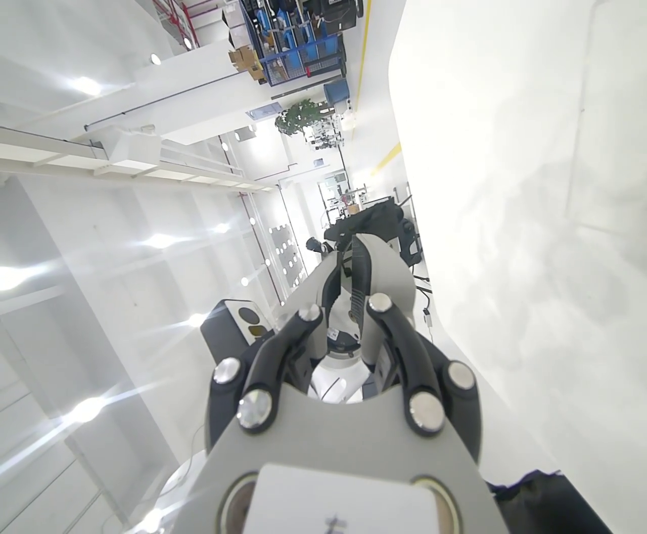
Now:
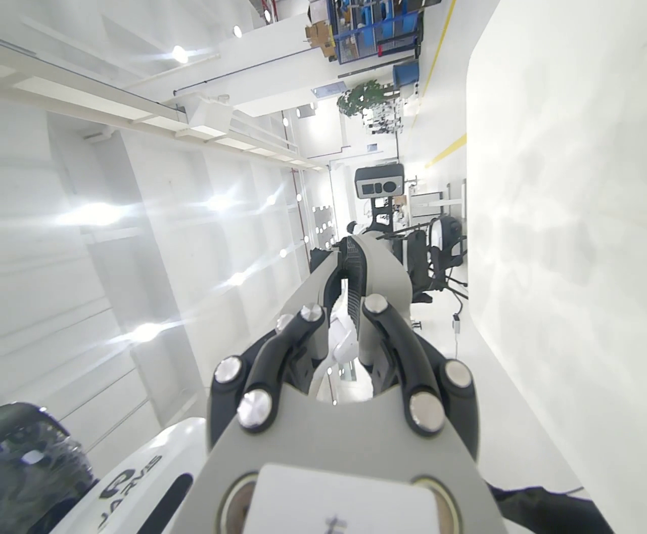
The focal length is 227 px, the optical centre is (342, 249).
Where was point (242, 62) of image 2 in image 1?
[164, 89]
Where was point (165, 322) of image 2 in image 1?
[111, 392]
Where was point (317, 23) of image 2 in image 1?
[241, 47]
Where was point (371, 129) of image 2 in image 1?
[314, 145]
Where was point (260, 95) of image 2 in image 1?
[190, 122]
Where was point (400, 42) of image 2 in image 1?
[326, 63]
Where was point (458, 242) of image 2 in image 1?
[414, 241]
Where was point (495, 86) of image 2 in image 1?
[416, 88]
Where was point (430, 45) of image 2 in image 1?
[354, 64]
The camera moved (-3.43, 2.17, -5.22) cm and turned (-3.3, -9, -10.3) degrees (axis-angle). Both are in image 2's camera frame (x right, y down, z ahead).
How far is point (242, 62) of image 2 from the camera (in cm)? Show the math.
Match in image 1: (164, 89)
Lens distortion: small
With the camera's turn undone = (164, 89) rotated by (3.3, 9, 10.3) degrees = (239, 60)
Shift in x = 239 - 242 = -3 px, too small to triangulate
Depth by eye ~ 456.9 cm
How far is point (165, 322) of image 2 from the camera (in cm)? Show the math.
Match in image 1: (111, 392)
Lens distortion: small
With the camera's turn undone = (111, 392) rotated by (3.3, 9, 10.3) degrees = (162, 324)
Shift in x = 162 - 165 = -3 px, too small to triangulate
Depth by eye ~ 410.5 cm
